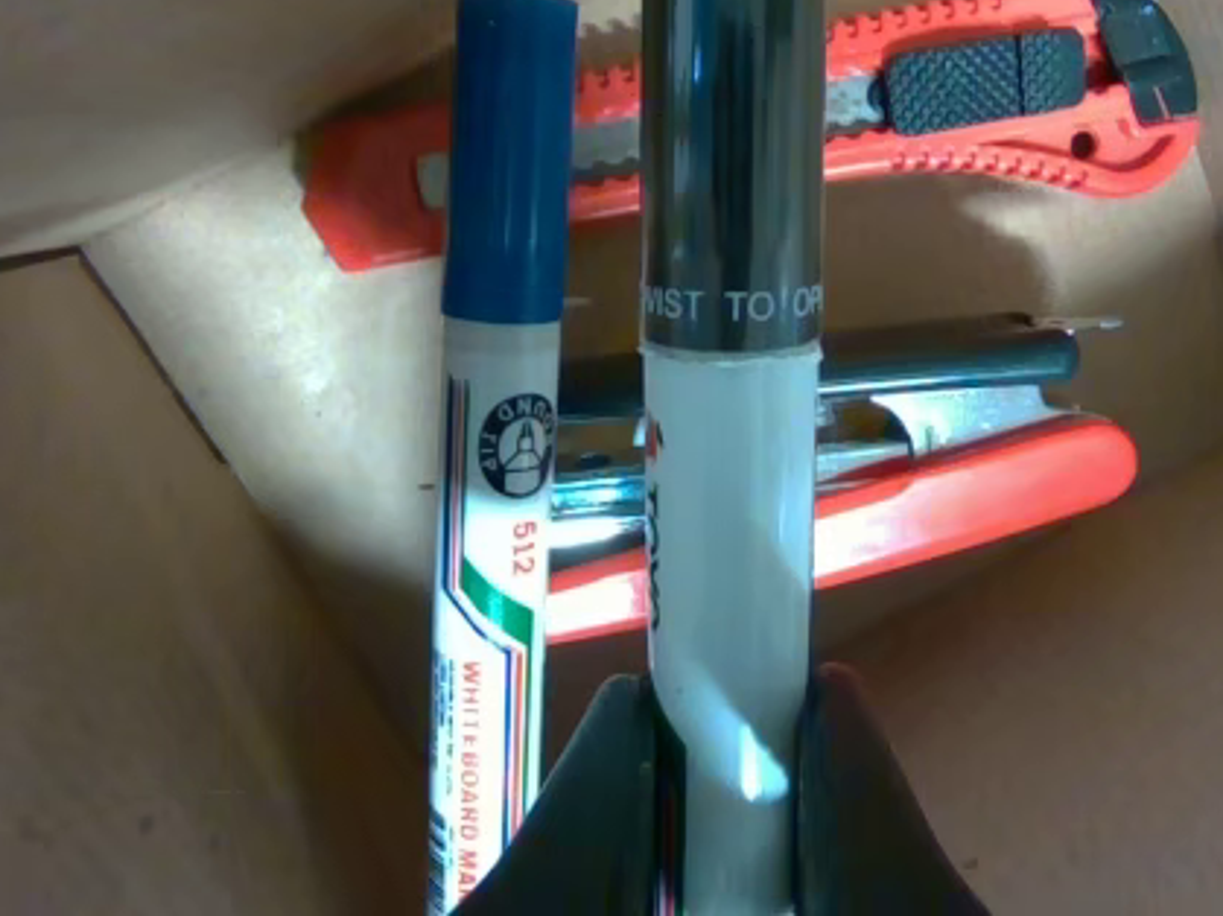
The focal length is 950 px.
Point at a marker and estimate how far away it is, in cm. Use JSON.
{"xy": [512, 97], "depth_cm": 10.8}
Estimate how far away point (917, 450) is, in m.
0.140
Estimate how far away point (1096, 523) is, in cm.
18.7
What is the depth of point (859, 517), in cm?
13.8
